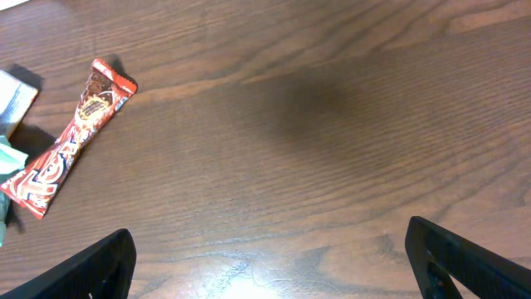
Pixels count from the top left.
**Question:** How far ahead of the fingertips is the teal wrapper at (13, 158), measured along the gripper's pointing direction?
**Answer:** 6.6 inches

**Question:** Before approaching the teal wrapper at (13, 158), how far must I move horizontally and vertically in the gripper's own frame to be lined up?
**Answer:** left: 10.0 inches, down: 2.0 inches

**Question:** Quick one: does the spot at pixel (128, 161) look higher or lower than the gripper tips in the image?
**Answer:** higher

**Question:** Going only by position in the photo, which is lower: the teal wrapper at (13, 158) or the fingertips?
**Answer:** the fingertips

